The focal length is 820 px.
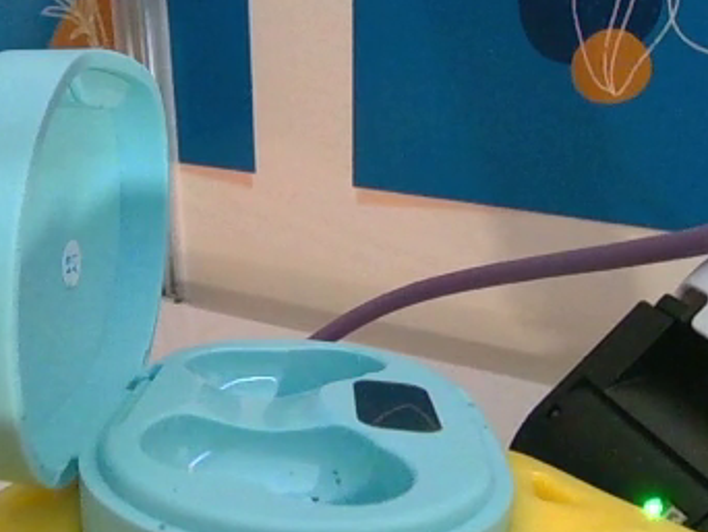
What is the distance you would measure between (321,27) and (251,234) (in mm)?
242

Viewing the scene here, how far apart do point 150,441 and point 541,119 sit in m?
0.670

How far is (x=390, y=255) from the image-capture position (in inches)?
32.16

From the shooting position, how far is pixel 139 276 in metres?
0.101

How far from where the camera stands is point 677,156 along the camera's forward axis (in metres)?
0.671

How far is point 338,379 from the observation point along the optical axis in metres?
0.102

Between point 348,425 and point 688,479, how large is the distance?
0.116 meters

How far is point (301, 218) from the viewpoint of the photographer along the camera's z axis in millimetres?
844

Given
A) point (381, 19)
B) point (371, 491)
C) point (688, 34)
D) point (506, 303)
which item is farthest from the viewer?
point (506, 303)

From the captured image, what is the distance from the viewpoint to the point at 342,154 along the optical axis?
796mm

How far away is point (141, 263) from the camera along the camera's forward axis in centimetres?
10.1

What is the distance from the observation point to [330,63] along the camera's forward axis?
2.508 ft

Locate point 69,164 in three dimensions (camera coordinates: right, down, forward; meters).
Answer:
(-0.029, -0.010, 0.081)

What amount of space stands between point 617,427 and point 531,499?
0.117 meters

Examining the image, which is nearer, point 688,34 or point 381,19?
point 688,34

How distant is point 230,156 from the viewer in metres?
0.850

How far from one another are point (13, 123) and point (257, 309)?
86.0 cm

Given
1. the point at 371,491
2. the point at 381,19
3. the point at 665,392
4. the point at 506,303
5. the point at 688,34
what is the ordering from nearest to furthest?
1. the point at 371,491
2. the point at 665,392
3. the point at 688,34
4. the point at 381,19
5. the point at 506,303

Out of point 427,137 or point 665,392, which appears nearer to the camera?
point 665,392

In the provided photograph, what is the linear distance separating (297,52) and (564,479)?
73.1 cm

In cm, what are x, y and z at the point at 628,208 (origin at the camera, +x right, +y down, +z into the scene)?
(23.0, -5.0, 70.4)

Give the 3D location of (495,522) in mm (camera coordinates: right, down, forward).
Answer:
(11, 21, 69)
